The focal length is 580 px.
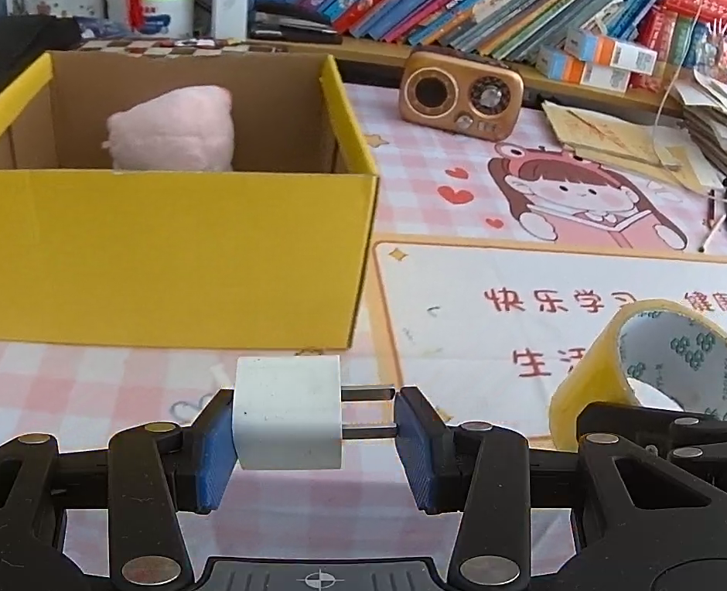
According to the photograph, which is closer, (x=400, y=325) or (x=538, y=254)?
(x=400, y=325)

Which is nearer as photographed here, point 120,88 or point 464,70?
point 120,88

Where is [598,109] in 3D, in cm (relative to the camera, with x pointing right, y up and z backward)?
(36.2, 27.7, -79.8)

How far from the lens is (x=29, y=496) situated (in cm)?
7.1

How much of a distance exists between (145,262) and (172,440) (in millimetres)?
200

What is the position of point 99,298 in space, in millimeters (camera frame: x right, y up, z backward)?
(-142, -3, -290)

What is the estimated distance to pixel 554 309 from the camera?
407 millimetres

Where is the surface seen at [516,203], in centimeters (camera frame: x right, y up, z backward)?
(14.4, 8.4, -52.5)

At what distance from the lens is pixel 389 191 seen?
508 mm

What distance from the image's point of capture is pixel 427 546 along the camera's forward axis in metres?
0.31

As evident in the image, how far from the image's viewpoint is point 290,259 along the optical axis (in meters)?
0.29

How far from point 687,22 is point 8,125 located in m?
0.99

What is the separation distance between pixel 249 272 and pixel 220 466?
0.628 ft

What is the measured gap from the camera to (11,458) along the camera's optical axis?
8.1cm

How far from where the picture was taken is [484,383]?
0.34 m

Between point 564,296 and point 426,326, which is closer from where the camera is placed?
point 426,326

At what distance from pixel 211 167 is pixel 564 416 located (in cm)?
29.0

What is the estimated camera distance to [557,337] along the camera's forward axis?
1.258 feet

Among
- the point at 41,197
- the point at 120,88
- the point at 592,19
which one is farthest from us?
the point at 592,19

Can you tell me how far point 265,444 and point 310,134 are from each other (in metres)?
0.37

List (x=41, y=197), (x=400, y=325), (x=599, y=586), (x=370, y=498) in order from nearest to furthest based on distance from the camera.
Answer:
(x=599, y=586) → (x=41, y=197) → (x=370, y=498) → (x=400, y=325)

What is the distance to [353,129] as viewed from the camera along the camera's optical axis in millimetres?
314

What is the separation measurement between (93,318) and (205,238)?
8.7 cm
